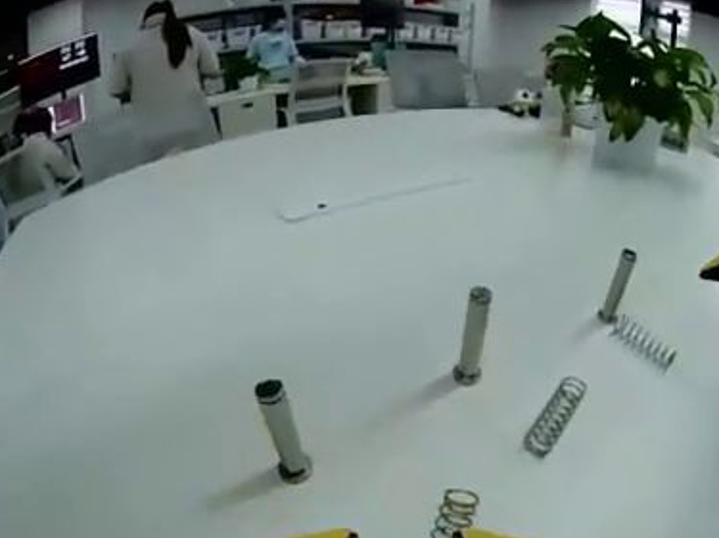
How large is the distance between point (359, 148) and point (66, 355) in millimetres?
589

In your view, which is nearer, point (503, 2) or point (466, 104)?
point (466, 104)

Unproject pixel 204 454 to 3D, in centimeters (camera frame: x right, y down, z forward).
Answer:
(-8.4, 9.2, 18.5)

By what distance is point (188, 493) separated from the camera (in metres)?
0.17

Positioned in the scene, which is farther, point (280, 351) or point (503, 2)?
point (503, 2)

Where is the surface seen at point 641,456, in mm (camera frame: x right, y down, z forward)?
(148, 94, 158)

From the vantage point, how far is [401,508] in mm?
154

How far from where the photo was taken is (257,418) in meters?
0.21

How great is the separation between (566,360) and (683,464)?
0.333 feet

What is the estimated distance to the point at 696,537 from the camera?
4.32 inches

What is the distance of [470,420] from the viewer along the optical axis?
19.5 centimetres

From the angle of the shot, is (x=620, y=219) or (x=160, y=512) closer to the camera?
(x=160, y=512)

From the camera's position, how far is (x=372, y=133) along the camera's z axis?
0.86 meters

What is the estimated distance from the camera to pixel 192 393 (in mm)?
225

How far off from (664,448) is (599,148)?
736 mm

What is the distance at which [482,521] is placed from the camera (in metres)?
0.14

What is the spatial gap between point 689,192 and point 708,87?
232 millimetres
